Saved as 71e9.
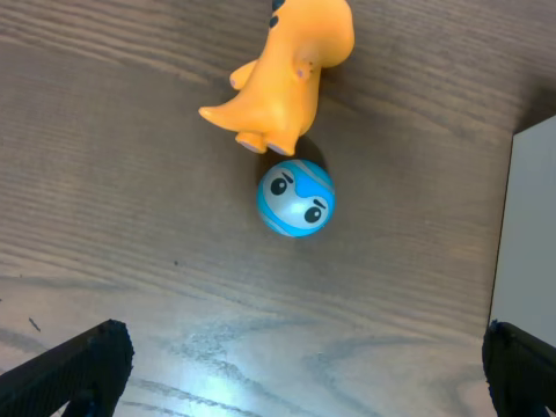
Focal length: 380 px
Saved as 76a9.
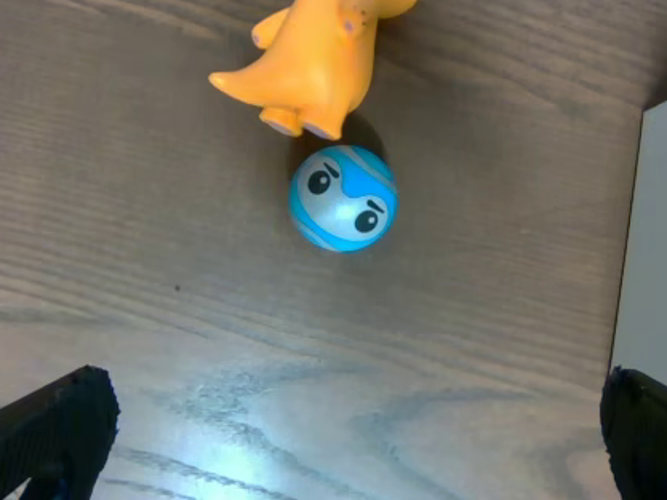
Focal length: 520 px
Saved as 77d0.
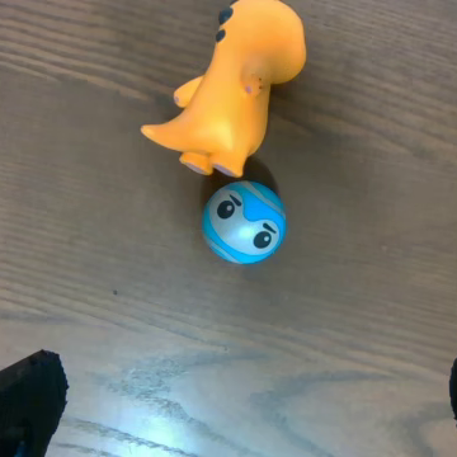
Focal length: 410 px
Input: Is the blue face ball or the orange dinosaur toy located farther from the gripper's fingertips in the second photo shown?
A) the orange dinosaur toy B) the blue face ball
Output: A)
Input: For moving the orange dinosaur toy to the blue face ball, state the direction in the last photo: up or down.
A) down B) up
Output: A)
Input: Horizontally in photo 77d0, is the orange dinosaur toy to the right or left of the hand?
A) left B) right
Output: A)
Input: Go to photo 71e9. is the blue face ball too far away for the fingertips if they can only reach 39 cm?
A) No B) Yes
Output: A)
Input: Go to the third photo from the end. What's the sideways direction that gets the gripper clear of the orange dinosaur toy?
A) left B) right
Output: B)
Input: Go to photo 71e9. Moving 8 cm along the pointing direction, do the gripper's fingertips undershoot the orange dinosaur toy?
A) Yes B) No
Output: A)
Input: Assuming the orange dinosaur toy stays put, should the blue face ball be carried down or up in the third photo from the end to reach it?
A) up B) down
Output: A)
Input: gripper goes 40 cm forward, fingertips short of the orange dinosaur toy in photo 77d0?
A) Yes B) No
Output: B)
